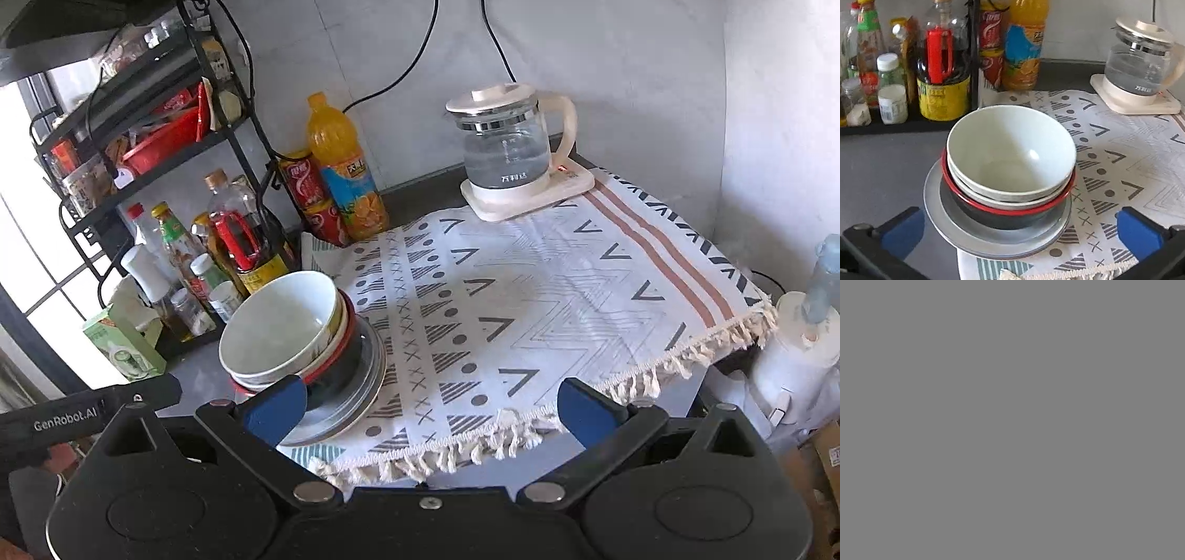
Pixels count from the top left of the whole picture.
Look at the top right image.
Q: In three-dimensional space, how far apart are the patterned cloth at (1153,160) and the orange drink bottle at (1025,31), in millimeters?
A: 369 millimeters
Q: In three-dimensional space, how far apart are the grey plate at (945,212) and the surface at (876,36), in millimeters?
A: 340 millimeters
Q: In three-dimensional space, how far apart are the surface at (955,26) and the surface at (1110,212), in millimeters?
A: 394 millimeters
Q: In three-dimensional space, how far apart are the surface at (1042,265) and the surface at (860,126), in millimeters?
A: 406 millimeters
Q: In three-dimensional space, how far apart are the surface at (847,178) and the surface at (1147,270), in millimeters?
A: 491 millimeters
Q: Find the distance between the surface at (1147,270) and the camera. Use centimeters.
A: 6.9 centimeters
